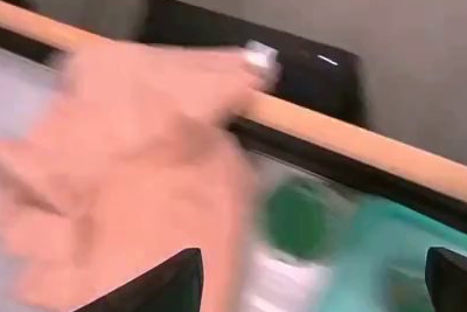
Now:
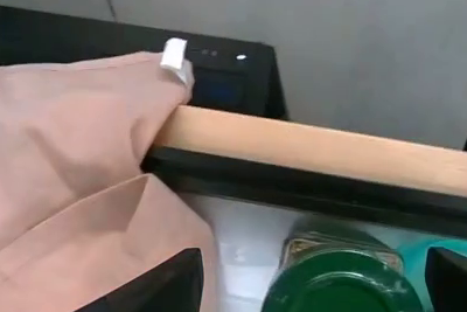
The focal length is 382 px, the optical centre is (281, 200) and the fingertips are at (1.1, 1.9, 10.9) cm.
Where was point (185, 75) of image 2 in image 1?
[266, 70]
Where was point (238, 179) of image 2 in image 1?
[284, 148]
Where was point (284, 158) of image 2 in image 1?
[320, 140]
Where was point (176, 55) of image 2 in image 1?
[260, 55]
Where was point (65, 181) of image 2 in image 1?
[174, 128]
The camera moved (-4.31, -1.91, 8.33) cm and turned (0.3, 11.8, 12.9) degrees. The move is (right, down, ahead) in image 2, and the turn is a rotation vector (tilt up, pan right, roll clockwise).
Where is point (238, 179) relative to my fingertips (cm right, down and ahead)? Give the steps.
Match in image 1: (284, 148)
Lens distortion: small
Without the rotation = (284, 148) rotated by (-0.3, -11.8, -12.9) degrees = (193, 158)
Parallax in x = 193 - 238 = -45 px
Pixels from centre = 193 - 281 = -88 px
Depth = (focal length × move right - pixels from centre × move ahead) / parallax = (382 × (-4.31) - (-88) × 8.33) / (-45) = (-1646.42 - (-733.04)) / (-45) = -913.38 / (-45) = 20.3 cm
Right of the camera = (x - centre x) × depth / focal length = (238 - 281) × 20.3 / 382 = -2.3 cm
Down from the camera = (y - centre y) × depth / focal length = (179 - 200) × 20.3 / 382 = -1.1 cm
From the fingertips = (right, down, depth) - fingertips = (-2.3, -1.1, 20.3) - (1.1, 1.9, 10.9) = (-3.4, -3.0, 9.4) cm
Would closing now pinch that exact spot? no
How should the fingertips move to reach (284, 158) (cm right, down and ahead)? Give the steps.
Match in image 1: (320, 140)
Lens distortion: small
Without the rotation = (320, 140) rotated by (-0.3, -11.8, -12.9) degrees = (227, 143)
Parallax in x = 227 - 284 = -57 px
Pixels from centre = 227 - 281 = -54 px
Depth = (focal length × move right - pixels from centre × move ahead) / parallax = (382 × (-4.31) - (-54) × 8.33) / (-57) = (-1646.42 - (-449.82)) / (-57) = -1196.6 / (-57) = 21.0 cm
Right of the camera = (x - centre x) × depth / focal length = (284 - 281) × 21.0 / 382 = 0.2 cm
Down from the camera = (y - centre y) × depth / focal length = (158 - 200) × 21.0 / 382 = -2.3 cm
From the fingertips = (right, down, depth) - fingertips = (0.2, -2.3, 21.0) - (1.1, 1.9, 10.9) = (-0.9, -4.2, 10.1) cm
Would closing now pinch that exact spot? no
